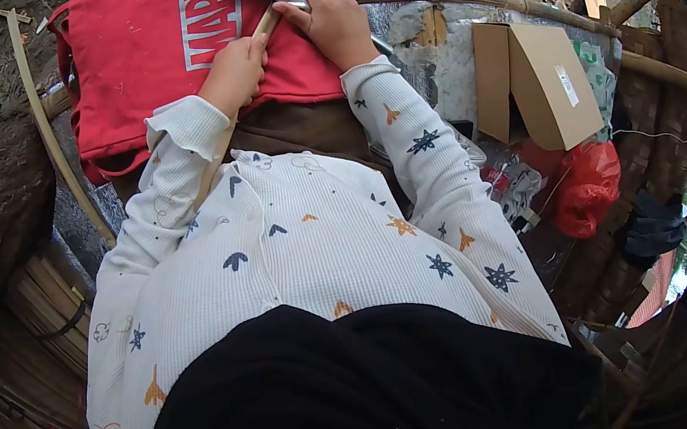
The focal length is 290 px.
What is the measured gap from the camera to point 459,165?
0.326 meters

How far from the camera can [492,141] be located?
712mm

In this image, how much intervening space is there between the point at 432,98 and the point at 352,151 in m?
0.259

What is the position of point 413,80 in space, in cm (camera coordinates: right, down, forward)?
(14.0, -25.9, 51.7)

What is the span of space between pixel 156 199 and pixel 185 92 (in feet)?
0.432

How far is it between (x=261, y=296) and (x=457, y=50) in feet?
1.937

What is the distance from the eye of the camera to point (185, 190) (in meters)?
0.271

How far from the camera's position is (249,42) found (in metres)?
0.277

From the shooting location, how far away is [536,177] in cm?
69.5

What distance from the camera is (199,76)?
28.8cm

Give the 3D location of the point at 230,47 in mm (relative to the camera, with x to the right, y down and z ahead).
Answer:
(-120, -180, 261)

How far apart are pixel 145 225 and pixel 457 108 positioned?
2.040 feet

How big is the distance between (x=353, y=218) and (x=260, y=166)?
11.2 centimetres

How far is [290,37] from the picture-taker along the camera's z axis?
11.78 inches

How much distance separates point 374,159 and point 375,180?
0.112 metres

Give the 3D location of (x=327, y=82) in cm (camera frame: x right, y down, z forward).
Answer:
(-1.9, -16.3, 33.6)

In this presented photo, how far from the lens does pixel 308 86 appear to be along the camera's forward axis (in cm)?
32.6

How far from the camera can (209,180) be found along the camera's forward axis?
1.032ft
